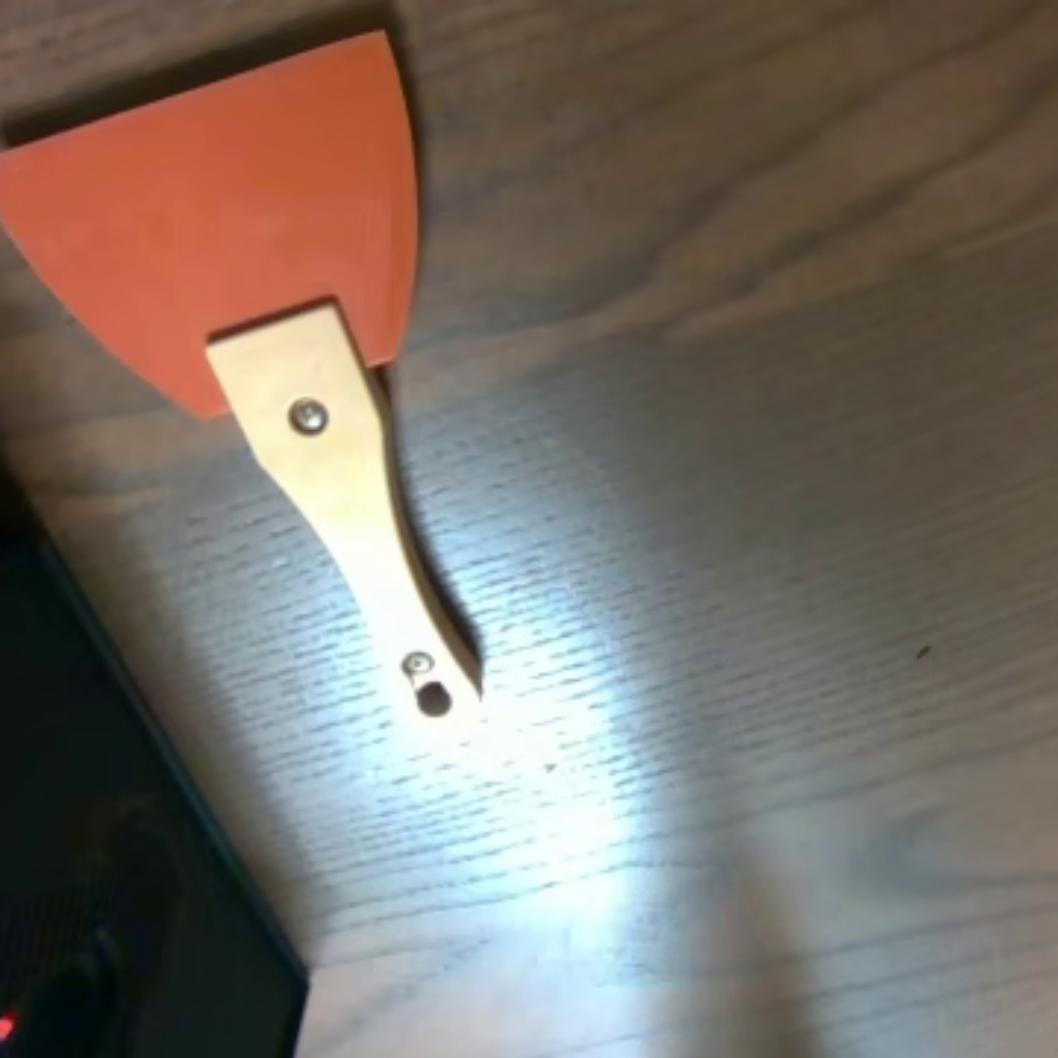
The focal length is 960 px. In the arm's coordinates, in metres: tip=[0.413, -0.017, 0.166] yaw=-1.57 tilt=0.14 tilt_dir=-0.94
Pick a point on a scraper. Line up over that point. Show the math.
Scraper: pixel (210, 216)
Spot straight below the gripper: (553, 433)
Error right in the picture ≈ -0.079 m
Error up in the picture ≈ 0.058 m
Picture right, in the arm's axes = (cos(yaw), sin(yaw)) = (cos(-1.57), sin(-1.57)) = (0.001, -1.000)
Picture up, in the arm's axes = (-sin(yaw), cos(yaw)) = (1.000, 0.001)
Move = error right × picture right + error up × picture up = -0.079 × (0.001, -1.000) + 0.058 × (1.000, 0.001) = (0.058, 0.079) m
New position = tip + move = (0.413, -0.017) + (0.058, 0.079) = (0.471, 0.062) m
Distance to move = √(0.058² + 0.079²) = 0.098 m
Lined up to begin with (within 0.02 m)? 0.098 ≥ 0.02, so no
